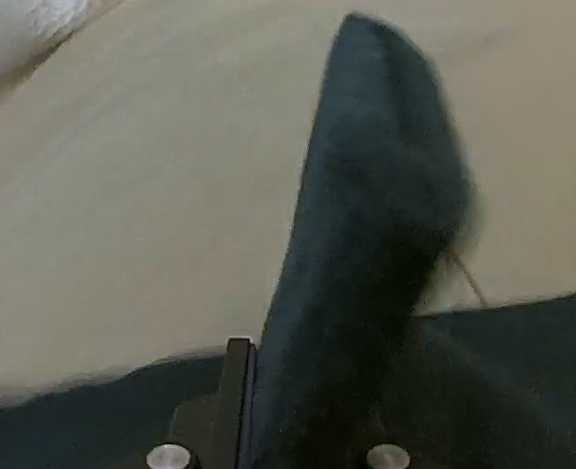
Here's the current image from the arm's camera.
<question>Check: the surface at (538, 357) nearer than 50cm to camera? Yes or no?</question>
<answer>Yes.</answer>
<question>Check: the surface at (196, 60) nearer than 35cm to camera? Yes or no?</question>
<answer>No.</answer>
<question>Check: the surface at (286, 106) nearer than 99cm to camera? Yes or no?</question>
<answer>Yes.</answer>
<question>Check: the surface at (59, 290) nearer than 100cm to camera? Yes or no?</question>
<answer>Yes.</answer>
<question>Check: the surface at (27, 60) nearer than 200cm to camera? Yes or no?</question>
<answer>Yes.</answer>
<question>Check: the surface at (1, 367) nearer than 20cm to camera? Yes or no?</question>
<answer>No.</answer>
